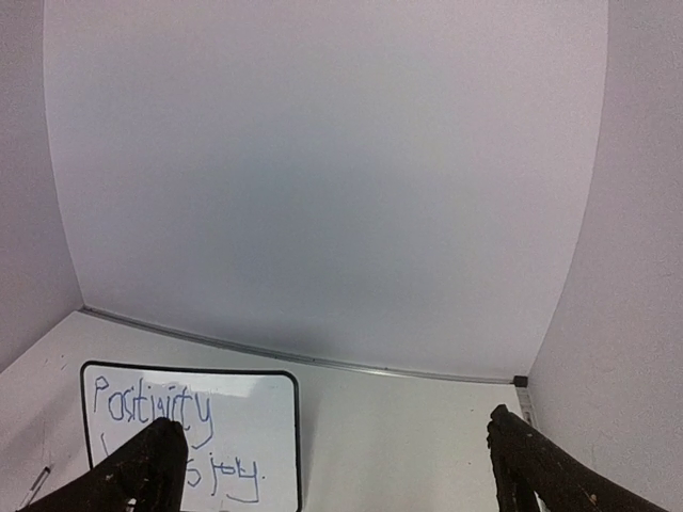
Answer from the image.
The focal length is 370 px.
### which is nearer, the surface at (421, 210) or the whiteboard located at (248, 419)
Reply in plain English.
The whiteboard located at (248, 419) is in front.

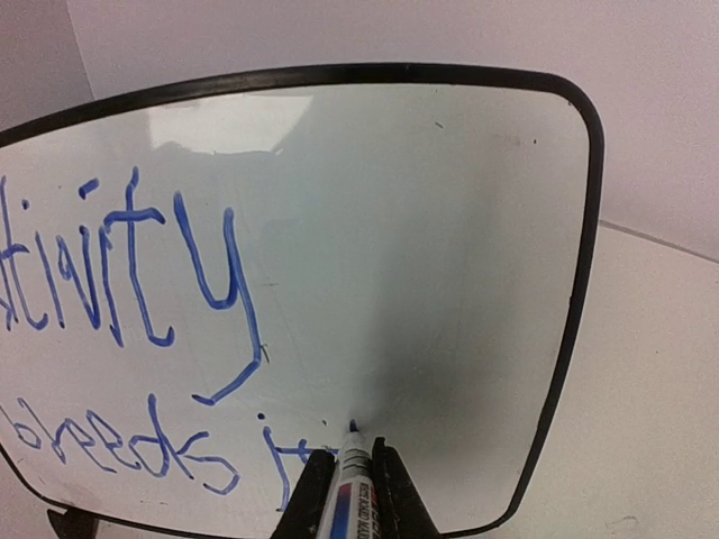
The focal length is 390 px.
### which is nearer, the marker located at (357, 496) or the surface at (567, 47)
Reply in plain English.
The marker located at (357, 496) is in front.

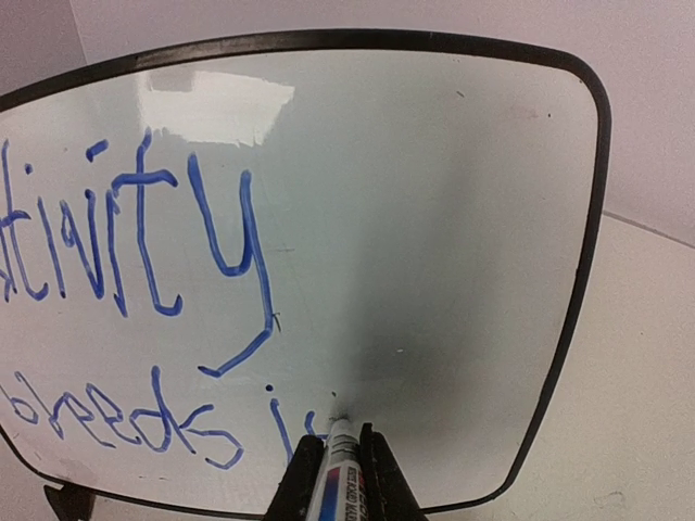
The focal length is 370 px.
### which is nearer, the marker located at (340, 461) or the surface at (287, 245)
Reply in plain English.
The marker located at (340, 461) is in front.

